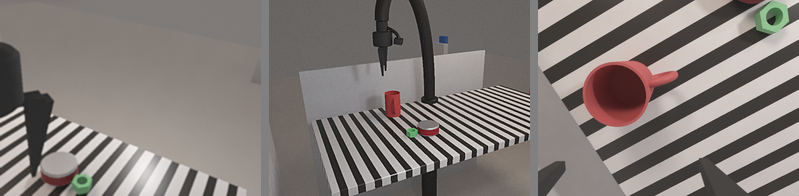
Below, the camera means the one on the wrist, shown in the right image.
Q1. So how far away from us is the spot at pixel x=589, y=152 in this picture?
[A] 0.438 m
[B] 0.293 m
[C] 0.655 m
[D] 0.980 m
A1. C

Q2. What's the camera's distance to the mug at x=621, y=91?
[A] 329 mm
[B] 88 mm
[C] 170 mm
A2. A

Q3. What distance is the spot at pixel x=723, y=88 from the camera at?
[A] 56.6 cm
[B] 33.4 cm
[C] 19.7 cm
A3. B

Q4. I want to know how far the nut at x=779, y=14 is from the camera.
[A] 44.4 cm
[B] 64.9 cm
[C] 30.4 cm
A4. C

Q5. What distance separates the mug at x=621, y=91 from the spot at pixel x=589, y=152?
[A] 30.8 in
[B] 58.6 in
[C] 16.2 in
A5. C

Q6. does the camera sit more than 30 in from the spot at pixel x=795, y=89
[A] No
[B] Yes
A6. A

